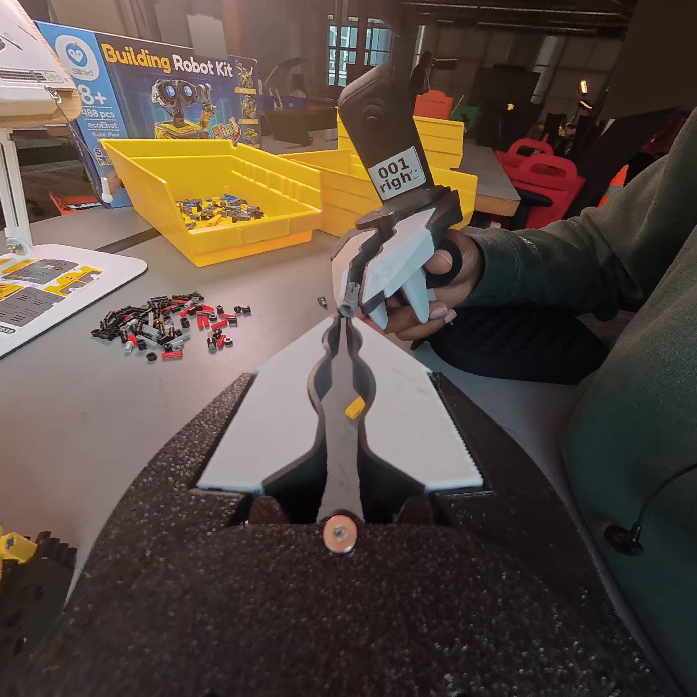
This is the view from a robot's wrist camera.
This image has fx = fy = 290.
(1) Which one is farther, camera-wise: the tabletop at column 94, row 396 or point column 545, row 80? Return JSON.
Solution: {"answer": "point column 545, row 80"}
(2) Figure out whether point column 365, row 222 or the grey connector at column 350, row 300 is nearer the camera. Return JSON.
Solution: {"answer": "grey connector at column 350, row 300"}
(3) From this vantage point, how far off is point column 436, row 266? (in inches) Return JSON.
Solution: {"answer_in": 7.3}
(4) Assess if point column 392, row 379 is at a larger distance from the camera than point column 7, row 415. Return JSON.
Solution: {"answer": false}
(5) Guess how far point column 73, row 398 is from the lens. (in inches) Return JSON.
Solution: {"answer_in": 8.6}
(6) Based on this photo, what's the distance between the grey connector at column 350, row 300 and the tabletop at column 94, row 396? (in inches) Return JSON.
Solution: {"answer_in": 8.6}
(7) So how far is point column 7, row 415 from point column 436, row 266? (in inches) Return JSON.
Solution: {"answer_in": 12.2}
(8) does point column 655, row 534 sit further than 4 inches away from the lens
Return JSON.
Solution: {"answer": true}
